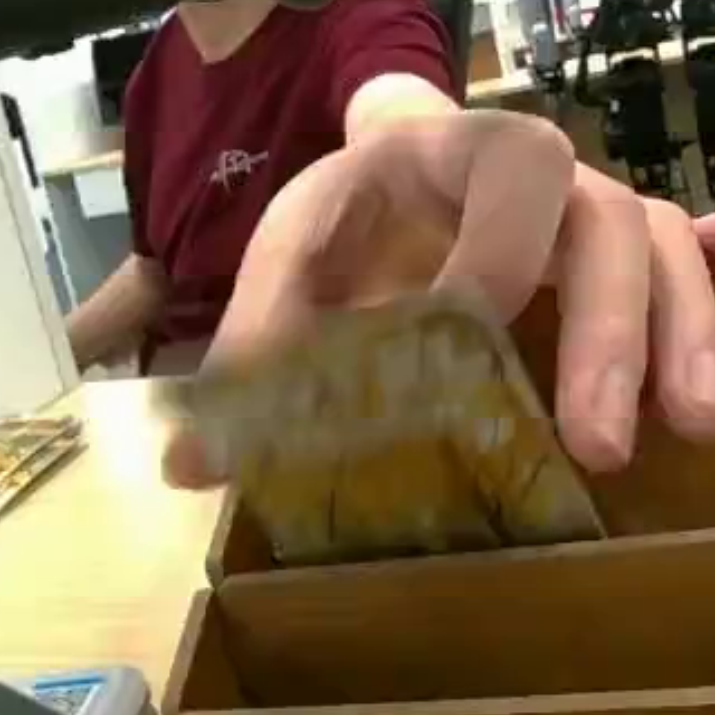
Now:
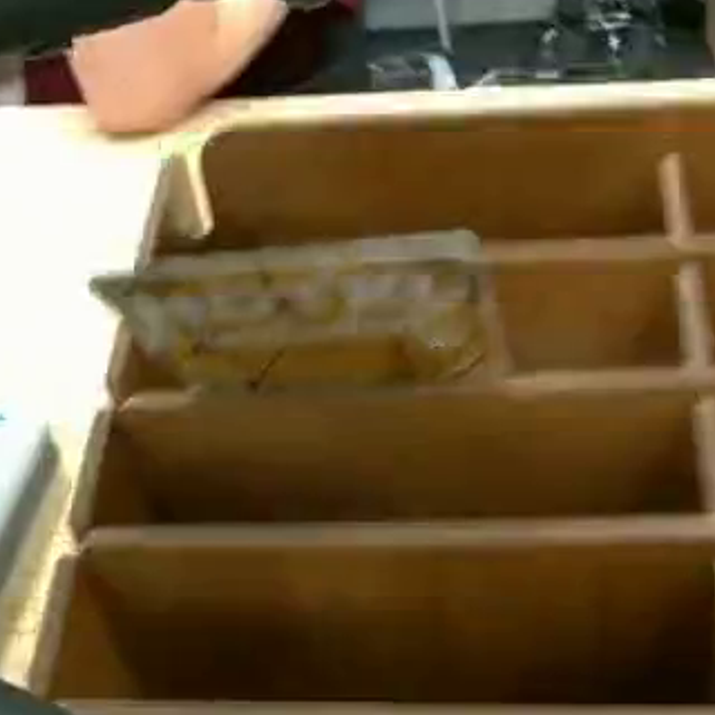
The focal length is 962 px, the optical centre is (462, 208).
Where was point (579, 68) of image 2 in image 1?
hidden
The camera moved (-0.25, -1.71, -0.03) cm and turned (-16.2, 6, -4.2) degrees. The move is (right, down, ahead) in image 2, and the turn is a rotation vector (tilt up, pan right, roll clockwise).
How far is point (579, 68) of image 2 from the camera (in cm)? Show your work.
In image 1: hidden, so can't triangulate
Estimated depth ≈ 220.3 cm
